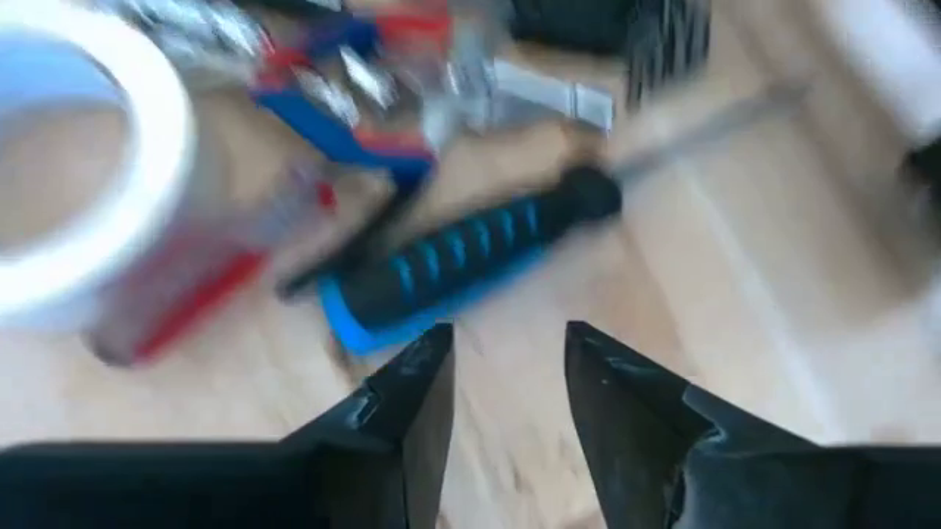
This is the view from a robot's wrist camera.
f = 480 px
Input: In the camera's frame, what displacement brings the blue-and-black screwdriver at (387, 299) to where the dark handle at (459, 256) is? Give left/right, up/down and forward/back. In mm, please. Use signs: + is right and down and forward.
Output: (24, -14, 6)
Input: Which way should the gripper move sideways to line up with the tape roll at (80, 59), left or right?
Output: left
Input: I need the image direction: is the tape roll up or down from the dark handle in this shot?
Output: up
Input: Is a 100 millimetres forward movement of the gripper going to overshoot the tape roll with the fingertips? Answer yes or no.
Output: Yes
